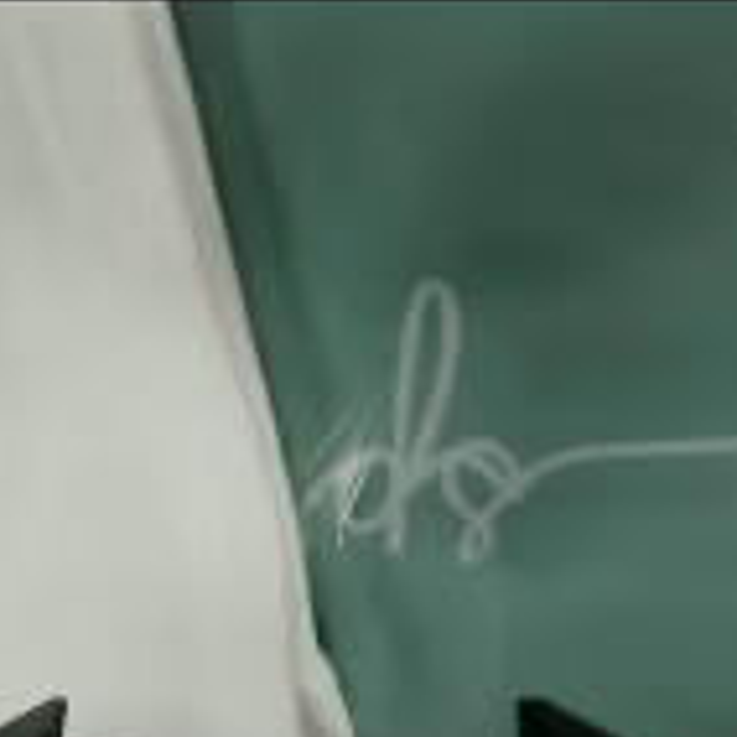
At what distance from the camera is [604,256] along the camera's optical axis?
0.157 metres

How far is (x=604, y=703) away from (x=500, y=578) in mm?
29

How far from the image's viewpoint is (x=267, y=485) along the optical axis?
19.7 cm

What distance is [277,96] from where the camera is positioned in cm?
16.1

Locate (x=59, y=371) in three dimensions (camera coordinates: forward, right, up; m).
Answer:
(0.200, -0.052, 0.000)

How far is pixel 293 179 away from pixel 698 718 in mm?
107

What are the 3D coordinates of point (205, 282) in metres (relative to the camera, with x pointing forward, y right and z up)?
(0.180, -0.025, 0.013)

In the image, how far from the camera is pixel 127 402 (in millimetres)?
198

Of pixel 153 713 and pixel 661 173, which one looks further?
pixel 153 713

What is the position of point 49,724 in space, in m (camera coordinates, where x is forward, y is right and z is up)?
(0.175, -0.049, -0.054)

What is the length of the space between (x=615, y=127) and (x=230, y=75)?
5.0 centimetres

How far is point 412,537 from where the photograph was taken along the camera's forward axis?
0.630 feet

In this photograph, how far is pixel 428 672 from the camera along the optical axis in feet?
0.680

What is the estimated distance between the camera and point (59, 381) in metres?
0.201

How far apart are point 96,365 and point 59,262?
0.062 feet

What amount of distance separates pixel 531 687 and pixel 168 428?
0.076 metres

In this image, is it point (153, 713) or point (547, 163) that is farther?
point (153, 713)

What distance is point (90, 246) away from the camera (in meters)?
0.184

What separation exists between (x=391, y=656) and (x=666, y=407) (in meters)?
0.073

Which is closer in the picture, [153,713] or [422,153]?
[422,153]

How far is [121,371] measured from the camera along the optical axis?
0.641ft
